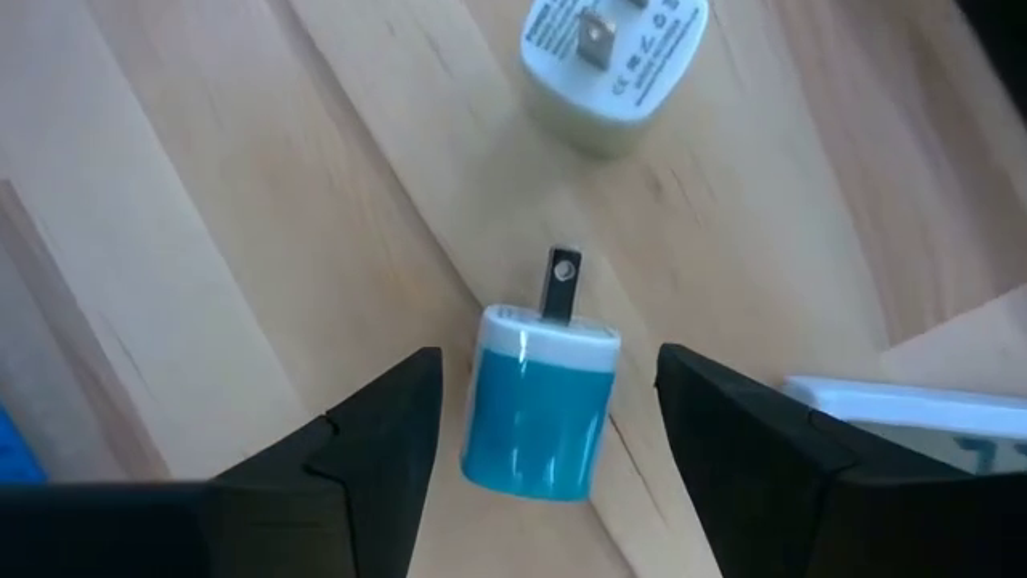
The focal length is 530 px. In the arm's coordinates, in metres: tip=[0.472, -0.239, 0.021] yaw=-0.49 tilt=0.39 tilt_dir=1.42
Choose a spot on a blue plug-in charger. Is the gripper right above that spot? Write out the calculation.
Blue plug-in charger: at (538, 400)
Spot straight below the gripper: (561, 373)
Offset right in the image ≈ -0.004 m
Offset up in the image ≈ -0.005 m
Image right, in the arm's axes = (cos(yaw), sin(yaw)) = (cos(-0.49), sin(-0.49)) = (0.882, -0.471)
Image up, in the arm's axes = (-sin(yaw), cos(yaw)) = (0.471, 0.882)
Move = offset right × image right + offset up × image up = -0.004 × (0.882, -0.471) + (-0.005) × (0.471, 0.882) = (-0.006, -0.003) m
Target = tip + move = (0.472, -0.239) + (-0.006, -0.003) = (0.466, -0.242) m
Length of the move = √((-0.006)² + (-0.003)²) = 0.007 m
Lined up (within 0.02 m)? 0.007 < 0.02, so yes
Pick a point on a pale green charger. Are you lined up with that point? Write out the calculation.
Pale green charger: at (618, 65)
Spot straight below the gripper: (561, 373)
Offset right in the image ≈ 0.011 m
Offset up in the image ≈ 0.058 m
Image right, in the arm's axes = (cos(yaw), sin(yaw)) = (cos(-0.49), sin(-0.49)) = (0.882, -0.471)
Image up, in the arm's axes = (-sin(yaw), cos(yaw)) = (0.471, 0.882)
Move = offset right × image right + offset up × image up = 0.011 × (0.882, -0.471) + 0.058 × (0.471, 0.882) = (0.037, 0.046) m
Target = tip + move = (0.472, -0.239) + (0.037, 0.046) = (0.509, -0.193) m
Length of the move = √(0.037² + 0.046²) = 0.059 m
Lined up (within 0.02 m)? 0.059 ≥ 0.02, so no
